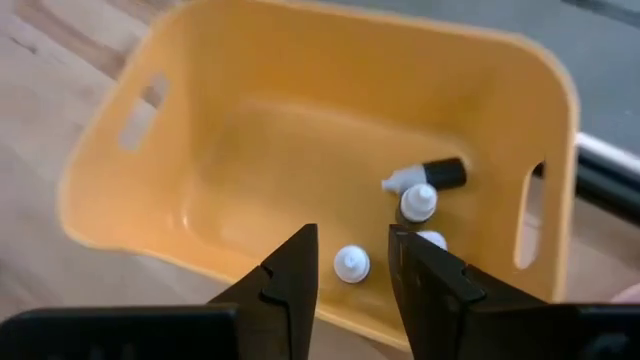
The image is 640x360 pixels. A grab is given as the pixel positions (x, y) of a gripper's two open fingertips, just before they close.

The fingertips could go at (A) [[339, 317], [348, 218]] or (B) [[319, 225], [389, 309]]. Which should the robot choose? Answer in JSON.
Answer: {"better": "B", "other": "blocked"}

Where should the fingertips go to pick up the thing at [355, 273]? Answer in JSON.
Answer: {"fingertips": [[319, 280], [386, 252]]}

